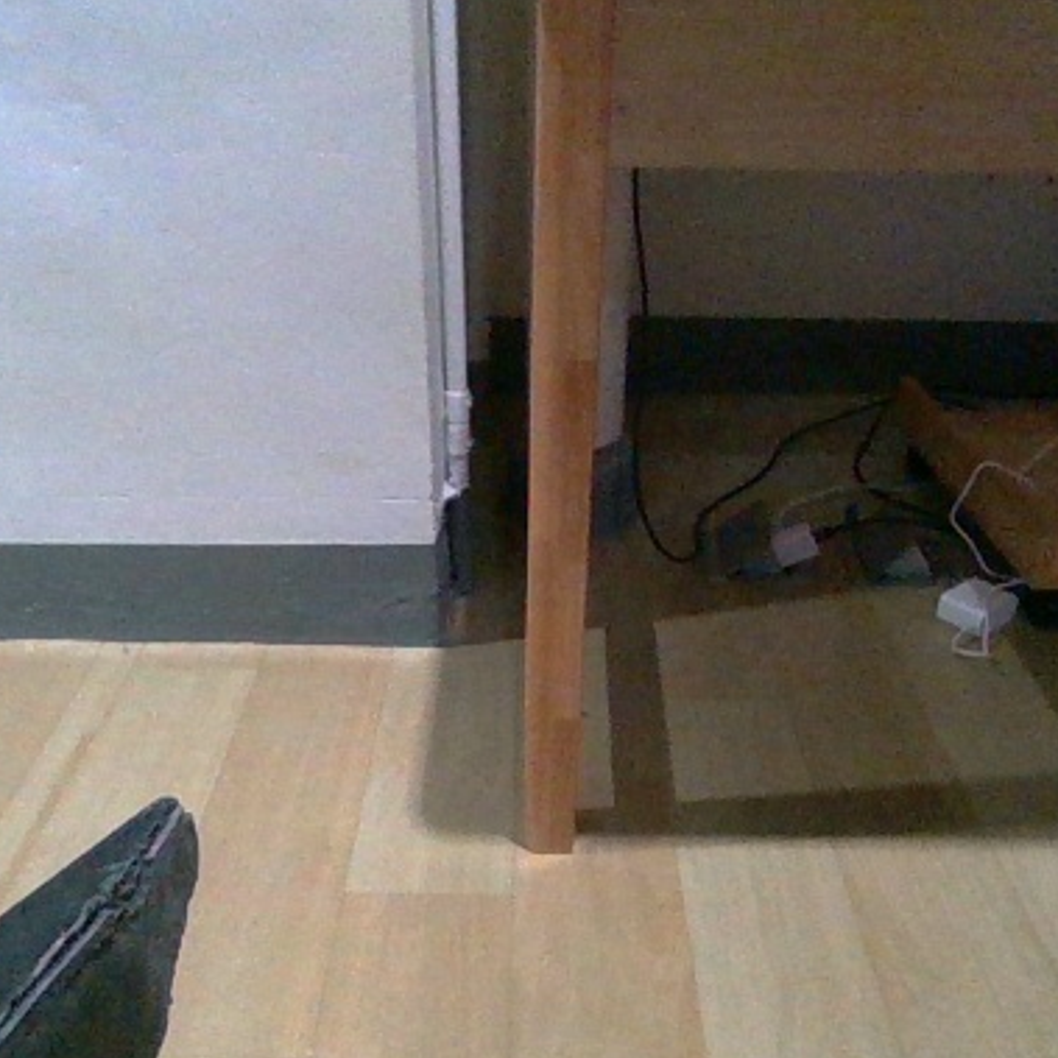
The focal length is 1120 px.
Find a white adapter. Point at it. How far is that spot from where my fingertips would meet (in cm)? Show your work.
Where the fingertips would meet: pixel (635, 850), depth ≈ 10.2 cm
White adapter: pixel (970, 607), depth ≈ 108.9 cm
Ahead = object depth - fingertip depth = 108.9 - 10.2 = 98.7 cm
Right of the fingertips ≈ 41.5 cm
Down from the fingertips ≈ -3.0 cm
Straight-line distance = sqrt(ahead^2 + right^2 + down^2) = sqrt(98.7^2 + 41.5^2 + (-3.0)^2) = 107.1 cm
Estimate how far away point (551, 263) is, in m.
0.624
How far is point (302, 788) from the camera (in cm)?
89.7
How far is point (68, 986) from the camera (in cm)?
7.7
